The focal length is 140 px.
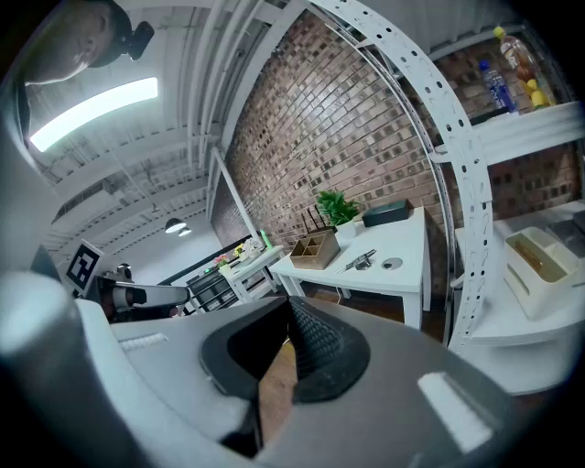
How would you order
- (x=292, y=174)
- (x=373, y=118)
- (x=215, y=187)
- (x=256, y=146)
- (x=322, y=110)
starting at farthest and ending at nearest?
(x=215, y=187) > (x=256, y=146) > (x=292, y=174) > (x=322, y=110) > (x=373, y=118)

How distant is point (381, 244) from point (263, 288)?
1953mm

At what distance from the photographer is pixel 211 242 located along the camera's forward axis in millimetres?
4364

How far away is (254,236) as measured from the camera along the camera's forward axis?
6.628ft

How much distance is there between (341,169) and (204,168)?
2.70 meters

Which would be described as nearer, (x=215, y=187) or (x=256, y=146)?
(x=256, y=146)

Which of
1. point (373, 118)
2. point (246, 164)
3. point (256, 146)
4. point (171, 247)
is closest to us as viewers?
point (373, 118)

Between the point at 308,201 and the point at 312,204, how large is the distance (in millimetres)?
48

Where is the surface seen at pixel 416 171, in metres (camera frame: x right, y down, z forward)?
(0.632, -0.317, 0.529)

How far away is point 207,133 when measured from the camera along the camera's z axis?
1.47 meters

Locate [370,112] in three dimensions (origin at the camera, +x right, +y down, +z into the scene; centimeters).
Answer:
(41.8, -65.4, 53.7)

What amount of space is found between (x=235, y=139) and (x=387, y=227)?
196.0cm

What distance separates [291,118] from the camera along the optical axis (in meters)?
0.89

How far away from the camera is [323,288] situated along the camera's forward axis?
5.131ft

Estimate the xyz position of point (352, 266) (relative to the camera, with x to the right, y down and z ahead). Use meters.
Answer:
(0.212, 0.118, 0.464)

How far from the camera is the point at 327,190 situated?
99.8 centimetres

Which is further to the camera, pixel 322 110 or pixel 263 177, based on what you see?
pixel 263 177

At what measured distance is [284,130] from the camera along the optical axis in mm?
990

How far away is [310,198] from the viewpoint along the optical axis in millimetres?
1146

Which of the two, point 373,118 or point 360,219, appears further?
point 360,219

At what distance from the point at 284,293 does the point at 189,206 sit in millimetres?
4210

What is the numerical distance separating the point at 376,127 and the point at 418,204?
1.555 ft

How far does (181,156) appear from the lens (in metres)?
1.98
